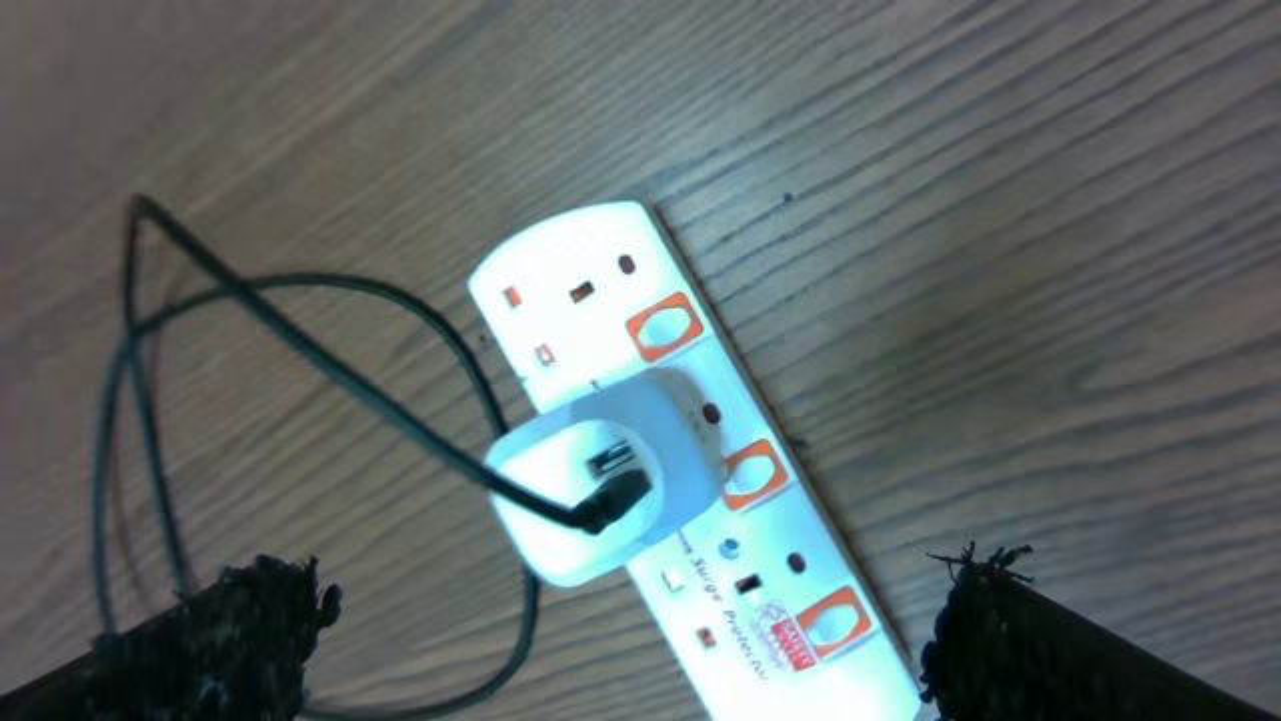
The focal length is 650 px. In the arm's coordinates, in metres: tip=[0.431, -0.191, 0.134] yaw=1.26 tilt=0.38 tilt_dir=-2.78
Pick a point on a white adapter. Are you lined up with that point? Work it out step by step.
White adapter: at (621, 431)
Going straight down, the gripper lands at: (716, 434)
Gap right in the picture ~ -0.024 m
Gap up in the picture ~ 0.003 m
Picture right, in the arm's axes = (cos(yaw), sin(yaw)) = (cos(1.26), sin(1.26)) = (0.306, 0.952)
Picture up, in the arm's axes = (-sin(yaw), cos(yaw)) = (-0.952, 0.306)
Move = gap right * picture right + gap up * picture up = -0.024 * (0.306, 0.952) + 0.003 * (-0.952, 0.306) = (-0.010, -0.022) m
New position = tip + move = (0.431, -0.191) + (-0.010, -0.022) = (0.421, -0.213) m
Distance to move = sqrt((-0.010)**2 + (-0.022)**2) = 0.024 m
Lined up (within 0.02 m)? 0.024 >= 0.02, so no
